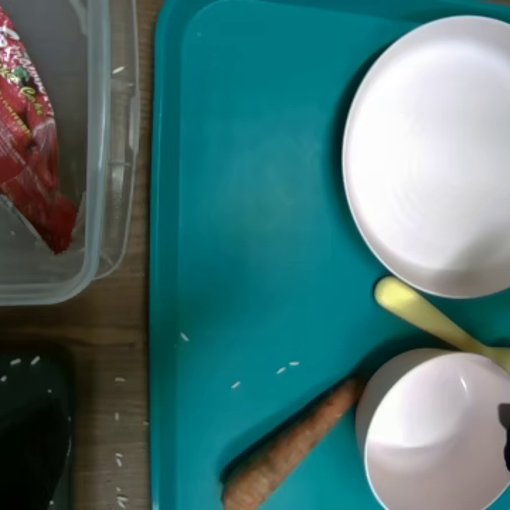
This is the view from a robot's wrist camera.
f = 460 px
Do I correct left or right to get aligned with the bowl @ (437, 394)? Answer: Right.
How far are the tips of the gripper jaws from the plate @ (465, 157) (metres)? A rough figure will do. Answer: 0.28 m.
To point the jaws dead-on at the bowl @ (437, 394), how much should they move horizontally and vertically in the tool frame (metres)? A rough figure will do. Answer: 0.11 m to the right, 0.17 m down.
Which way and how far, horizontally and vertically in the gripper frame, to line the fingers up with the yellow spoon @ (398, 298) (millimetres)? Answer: 76 mm to the right, 95 mm down.
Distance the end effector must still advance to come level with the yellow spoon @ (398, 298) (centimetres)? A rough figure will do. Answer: 20 cm.
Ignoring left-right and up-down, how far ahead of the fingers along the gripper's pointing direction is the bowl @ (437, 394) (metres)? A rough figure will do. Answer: 0.19 m.
